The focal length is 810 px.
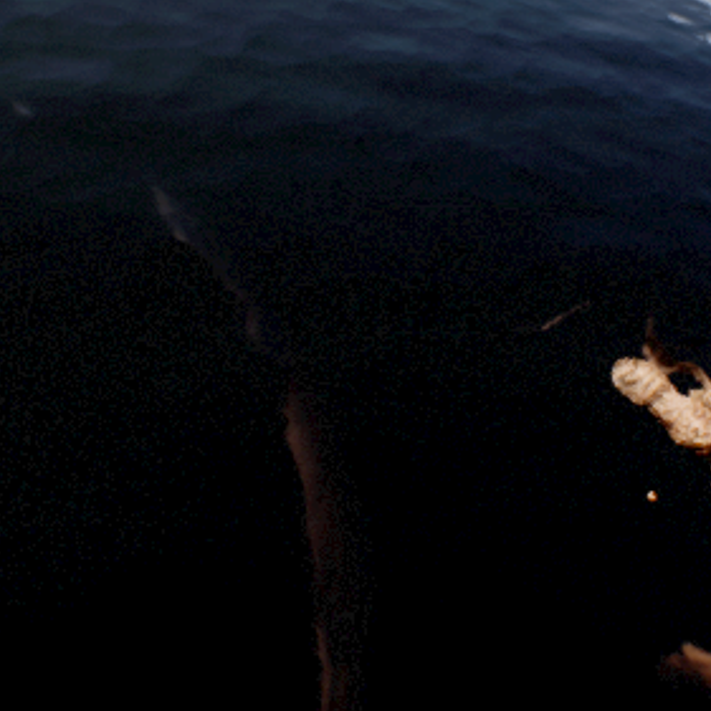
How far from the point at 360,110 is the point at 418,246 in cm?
1161

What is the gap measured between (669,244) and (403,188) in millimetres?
14479

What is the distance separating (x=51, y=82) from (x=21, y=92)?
1693mm

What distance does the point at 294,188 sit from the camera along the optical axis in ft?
126

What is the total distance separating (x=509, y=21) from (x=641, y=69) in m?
10.5

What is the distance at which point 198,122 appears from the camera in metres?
40.6

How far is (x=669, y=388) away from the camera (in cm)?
3339

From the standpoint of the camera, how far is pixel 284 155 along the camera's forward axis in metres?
40.1

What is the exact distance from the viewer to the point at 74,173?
36307 millimetres

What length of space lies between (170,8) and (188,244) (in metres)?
21.7

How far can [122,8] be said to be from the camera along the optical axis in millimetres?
46955

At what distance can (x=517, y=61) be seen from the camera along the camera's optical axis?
52.5 meters

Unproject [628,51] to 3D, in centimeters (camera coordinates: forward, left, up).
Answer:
(5750, -2089, 2311)

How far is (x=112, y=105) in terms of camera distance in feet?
132

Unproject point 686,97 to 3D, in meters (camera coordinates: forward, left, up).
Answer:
(54.09, -23.80, 18.41)

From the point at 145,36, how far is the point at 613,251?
28820 millimetres

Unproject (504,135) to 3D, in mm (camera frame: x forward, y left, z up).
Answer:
(45605, -8796, 12932)

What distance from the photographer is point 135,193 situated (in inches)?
1423
